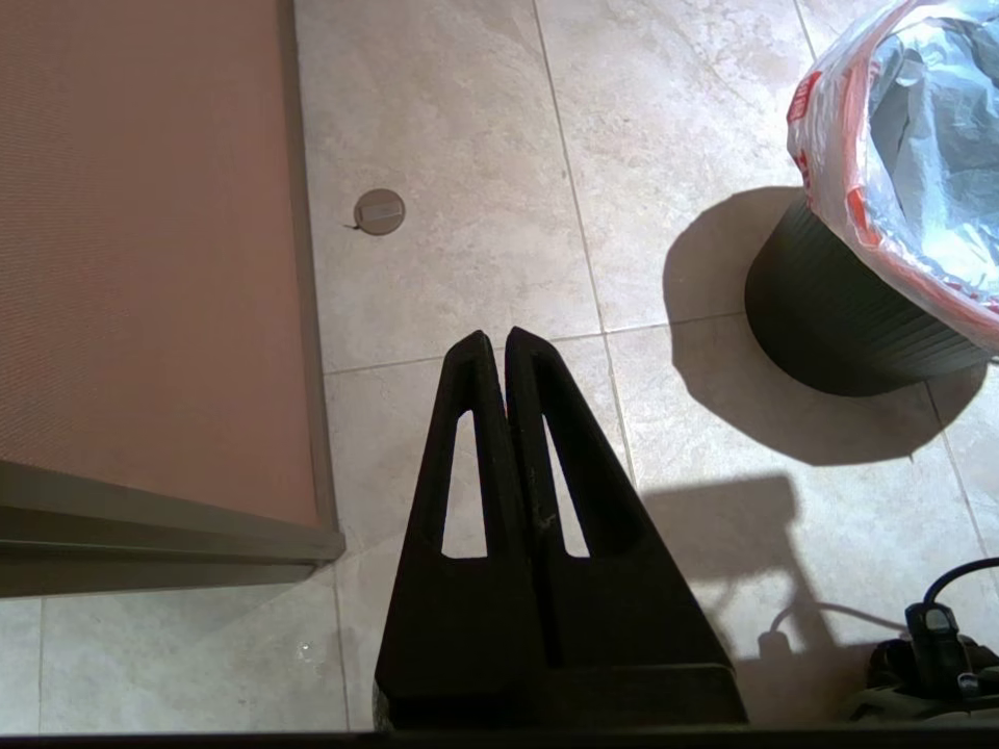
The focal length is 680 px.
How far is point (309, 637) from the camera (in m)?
0.649
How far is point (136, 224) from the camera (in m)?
0.331
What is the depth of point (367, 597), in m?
0.659
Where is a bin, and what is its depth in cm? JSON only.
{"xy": [833, 323], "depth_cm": 59.3}
